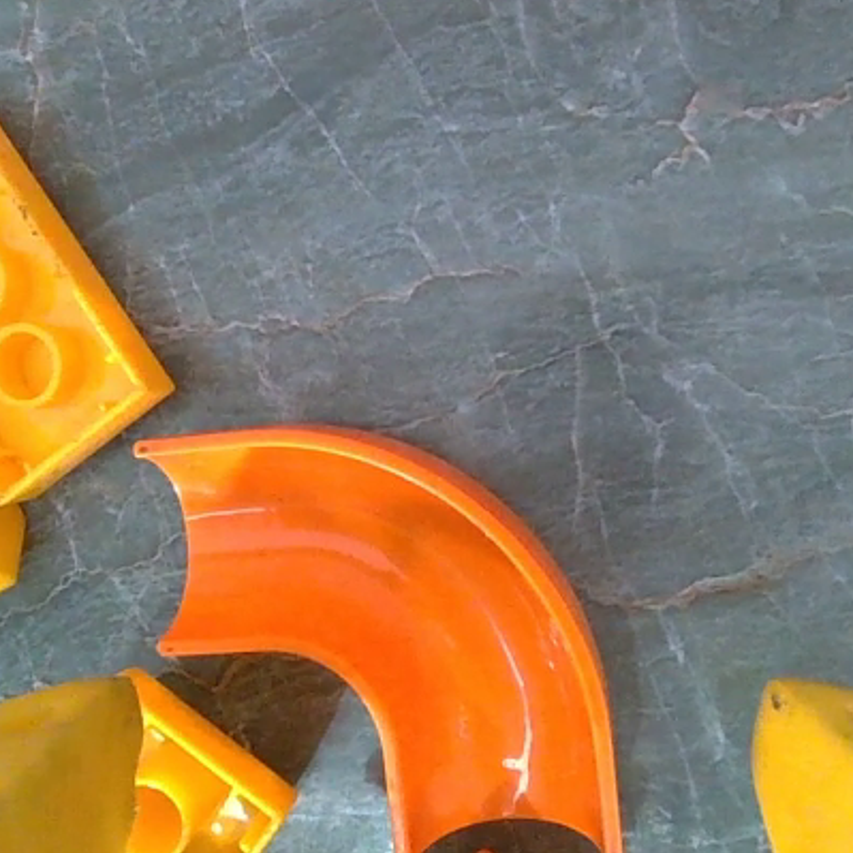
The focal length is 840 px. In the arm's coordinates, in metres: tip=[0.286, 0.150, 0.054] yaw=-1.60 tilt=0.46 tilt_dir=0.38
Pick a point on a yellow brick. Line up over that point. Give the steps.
Yellow brick: at (193, 819)
Going straight down, the gripper lands at: (490, 638)
Gap right in the picture ~ -0.041 m
Gap up in the picture ~ -0.025 m
Picture right, in the arm's axes = (cos(yaw), sin(yaw)) = (cos(-1.60), sin(-1.60)) = (-0.029, -1.000)
Picture up, in the arm's axes = (-sin(yaw), cos(yaw)) = (1.000, -0.029)
Move = gap right * picture right + gap up * picture up = -0.041 * (-0.029, -1.000) + (-0.025) * (1.000, -0.029) = (-0.024, 0.042) m
Goal = tip + move = (0.286, 0.150) + (-0.024, 0.042) = (0.262, 0.192) m
Length of the move = sqrt((-0.024)**2 + 0.042**2) = 0.048 m
Lined up before moving (within 0.02 m)? 0.048 >= 0.02, so no
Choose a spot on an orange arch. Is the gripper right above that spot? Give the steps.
Orange arch: at (396, 606)
Going straight down, the gripper lands at: (490, 638)
Gap right in the picture ~ -0.014 m
Gap up in the picture ~ 0.005 m
Picture right, in the arm's axes = (cos(yaw), sin(yaw)) = (cos(-1.60), sin(-1.60)) = (-0.029, -1.000)
Picture up, in the arm's axes = (-sin(yaw), cos(yaw)) = (1.000, -0.029)
Move = gap right * picture right + gap up * picture up = -0.014 * (-0.029, -1.000) + 0.005 * (1.000, -0.029) = (0.005, 0.014) m
Goal = tip + move = (0.286, 0.150) + (0.005, 0.014) = (0.291, 0.164) m
Length of the move = sqrt(0.005**2 + 0.014**2) = 0.015 m
Lined up (within 0.02 m)? 0.015 < 0.02, so yes
